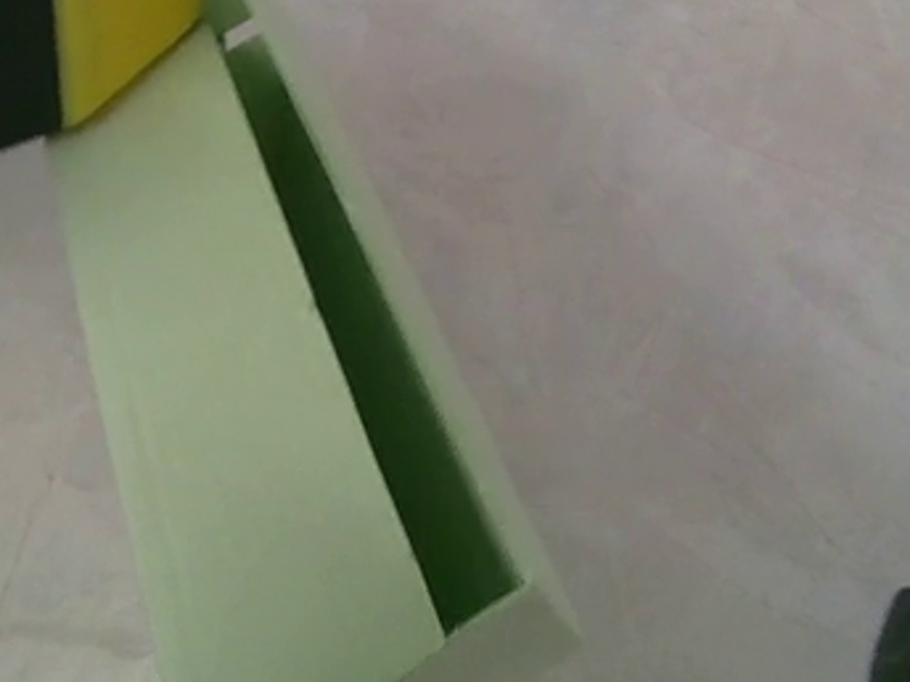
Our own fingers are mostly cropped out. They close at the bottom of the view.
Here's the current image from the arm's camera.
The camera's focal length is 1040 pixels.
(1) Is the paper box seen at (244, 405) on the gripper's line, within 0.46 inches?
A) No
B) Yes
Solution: A) No
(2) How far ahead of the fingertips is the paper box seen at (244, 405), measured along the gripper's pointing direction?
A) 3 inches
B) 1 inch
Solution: A) 3 inches
